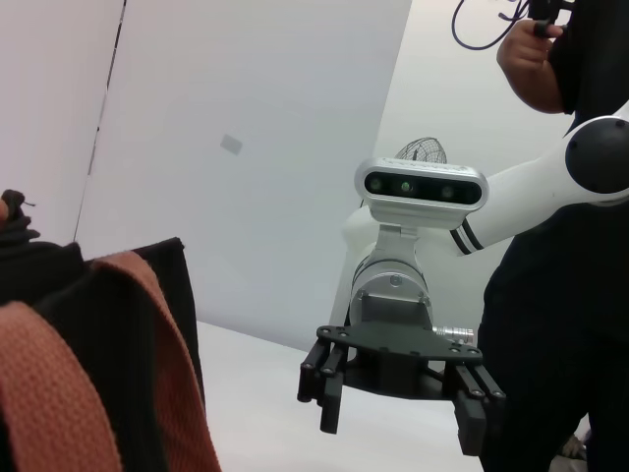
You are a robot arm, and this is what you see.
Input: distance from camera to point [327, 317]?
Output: 89.9 cm
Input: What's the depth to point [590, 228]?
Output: 88.4 cm
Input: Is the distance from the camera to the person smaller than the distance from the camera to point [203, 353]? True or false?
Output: false
